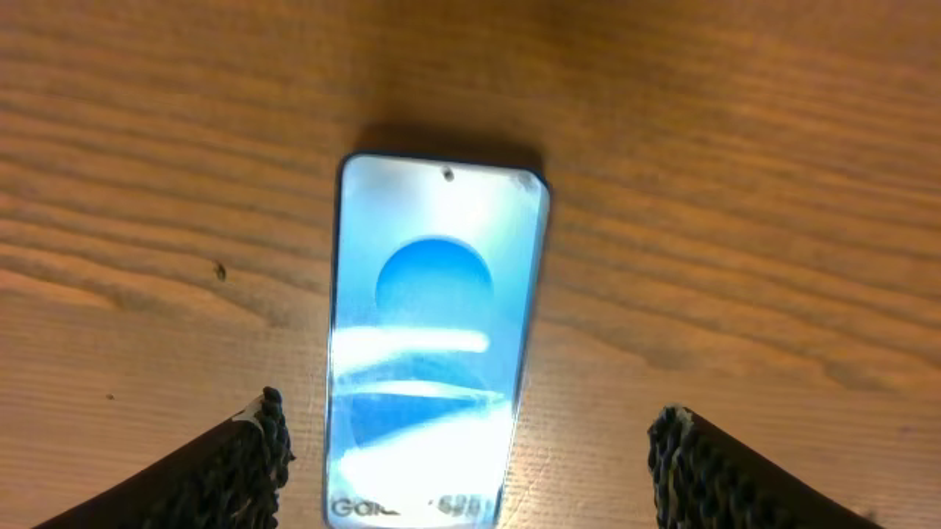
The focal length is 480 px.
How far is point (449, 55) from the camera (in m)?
0.172
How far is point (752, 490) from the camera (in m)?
0.066
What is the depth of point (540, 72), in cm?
17.4
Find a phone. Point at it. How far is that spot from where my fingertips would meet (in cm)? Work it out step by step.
Where the fingertips would meet: at (469, 434), depth ≈ 9.5 cm
Phone: at (438, 219), depth ≈ 17.3 cm
Ahead = object depth − fingertip depth = 17.3 − 9.5 = 7.8 cm
Right of the fingertips ≈ -1.2 cm
Down from the fingertips ≈ -5.0 cm
Straight-line distance = √(ahead² + right² + down²) = √(7.8² + (-1.2)² + (-5.0)²) = 9.3 cm
